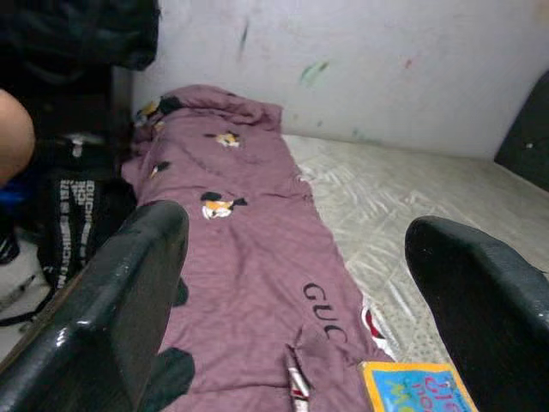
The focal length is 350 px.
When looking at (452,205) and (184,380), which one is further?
(452,205)

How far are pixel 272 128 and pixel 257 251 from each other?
30.70 inches

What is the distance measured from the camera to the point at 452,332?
8.0 centimetres

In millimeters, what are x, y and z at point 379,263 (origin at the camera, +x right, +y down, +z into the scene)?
(249, 139, 843)

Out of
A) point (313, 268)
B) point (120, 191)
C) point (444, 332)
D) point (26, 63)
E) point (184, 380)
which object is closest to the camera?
point (444, 332)

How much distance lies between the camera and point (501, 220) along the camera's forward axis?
1229 millimetres

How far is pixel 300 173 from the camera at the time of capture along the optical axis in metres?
1.136

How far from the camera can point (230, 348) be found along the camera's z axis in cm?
52.0

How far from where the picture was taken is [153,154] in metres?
1.155

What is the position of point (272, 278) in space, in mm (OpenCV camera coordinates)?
(-8, 140, 672)

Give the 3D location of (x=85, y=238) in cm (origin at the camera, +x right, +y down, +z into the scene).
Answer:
(-56.0, 9.6, 102.3)

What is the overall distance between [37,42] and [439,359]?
44.32 inches

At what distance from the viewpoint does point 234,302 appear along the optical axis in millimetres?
610

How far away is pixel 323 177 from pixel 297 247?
1.653ft

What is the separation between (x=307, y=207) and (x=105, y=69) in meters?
0.664

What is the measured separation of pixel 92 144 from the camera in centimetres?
106.6

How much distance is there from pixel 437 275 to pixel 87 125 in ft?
3.749

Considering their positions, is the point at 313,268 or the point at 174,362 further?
the point at 313,268

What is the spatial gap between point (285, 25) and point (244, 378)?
1280 millimetres

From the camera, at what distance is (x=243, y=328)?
1.844 feet

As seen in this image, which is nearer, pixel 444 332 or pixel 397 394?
pixel 444 332

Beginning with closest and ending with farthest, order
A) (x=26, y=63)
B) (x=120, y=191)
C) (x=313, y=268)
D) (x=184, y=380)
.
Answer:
1. (x=184, y=380)
2. (x=313, y=268)
3. (x=26, y=63)
4. (x=120, y=191)

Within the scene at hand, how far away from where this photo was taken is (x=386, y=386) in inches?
19.95
